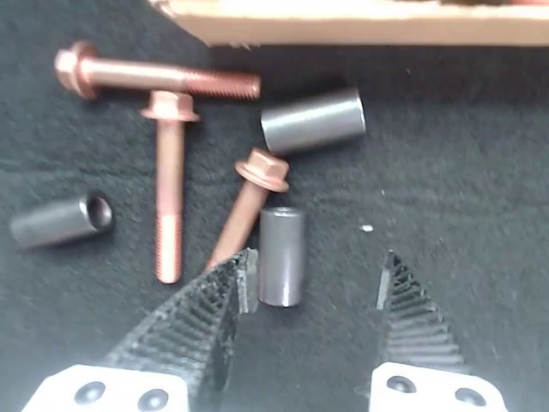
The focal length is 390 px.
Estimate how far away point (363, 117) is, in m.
0.138
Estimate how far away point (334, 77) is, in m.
0.151
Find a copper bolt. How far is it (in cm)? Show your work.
Position in the image: (82, 72)
Edge pixels: (55, 63), (220, 96)
Span in the image = √((220 − 55)² + (96 − 63)²) = 168 px
Real span ≈ 6.4 cm
Distance = focal length × real span / span in the image = 390 × 6.4 / 168 = 14.9 cm
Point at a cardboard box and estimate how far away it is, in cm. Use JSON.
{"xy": [220, 21], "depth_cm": 11.7}
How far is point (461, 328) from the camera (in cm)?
15.8
